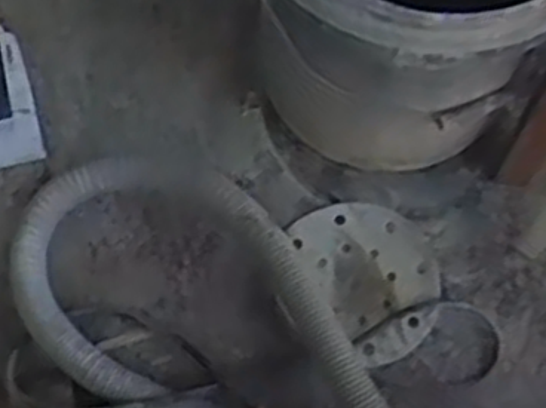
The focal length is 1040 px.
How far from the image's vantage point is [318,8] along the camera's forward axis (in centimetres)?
75.8

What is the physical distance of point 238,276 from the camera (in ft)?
2.997

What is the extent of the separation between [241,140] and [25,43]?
0.235 metres

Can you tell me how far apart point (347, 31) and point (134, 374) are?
1.048 ft

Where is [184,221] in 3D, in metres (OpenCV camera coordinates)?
(-0.081, 0.016, 0.947)

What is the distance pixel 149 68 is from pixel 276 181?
17.4 cm

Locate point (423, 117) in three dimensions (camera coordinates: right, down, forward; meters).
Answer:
(0.121, -0.070, 0.863)

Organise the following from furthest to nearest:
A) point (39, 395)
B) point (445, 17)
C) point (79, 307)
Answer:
point (79, 307) → point (39, 395) → point (445, 17)

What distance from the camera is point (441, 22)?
733mm

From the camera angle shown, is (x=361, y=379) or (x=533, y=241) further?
(x=533, y=241)

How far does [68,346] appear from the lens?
83.5 cm

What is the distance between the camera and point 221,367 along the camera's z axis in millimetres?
870

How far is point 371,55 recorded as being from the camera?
0.774 m

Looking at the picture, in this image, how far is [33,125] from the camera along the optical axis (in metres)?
0.958

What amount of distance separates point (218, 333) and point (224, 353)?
0.73 inches

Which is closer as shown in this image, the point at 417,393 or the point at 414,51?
the point at 414,51

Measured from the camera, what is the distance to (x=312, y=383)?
86.9cm

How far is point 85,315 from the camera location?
2.915ft

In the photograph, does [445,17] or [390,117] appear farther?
[390,117]

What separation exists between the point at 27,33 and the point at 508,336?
1.745 feet

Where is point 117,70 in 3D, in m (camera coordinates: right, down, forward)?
(-0.152, -0.131, 1.009)

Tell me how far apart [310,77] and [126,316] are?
0.258m

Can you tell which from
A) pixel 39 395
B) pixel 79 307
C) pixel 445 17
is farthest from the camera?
pixel 79 307
